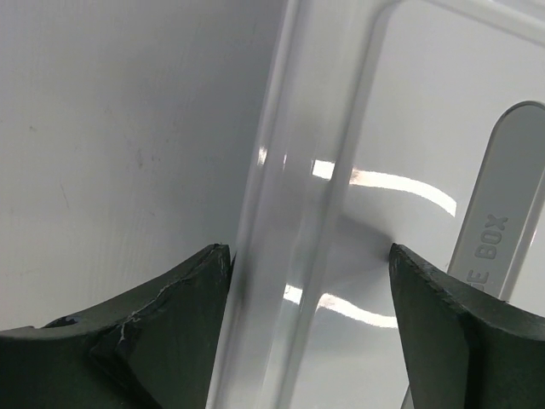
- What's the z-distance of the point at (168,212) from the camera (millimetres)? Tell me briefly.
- 286 mm or so.
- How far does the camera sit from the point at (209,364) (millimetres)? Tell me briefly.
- About 124 mm.
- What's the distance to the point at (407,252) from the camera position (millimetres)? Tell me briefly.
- It's 124 mm away.
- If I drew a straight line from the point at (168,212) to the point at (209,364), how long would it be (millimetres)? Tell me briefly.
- Around 178 mm.
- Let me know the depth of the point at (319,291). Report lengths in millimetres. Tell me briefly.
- The camera is 143 mm from the point at (319,291).
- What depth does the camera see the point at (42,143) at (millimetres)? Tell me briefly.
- The point at (42,143) sits about 264 mm away.
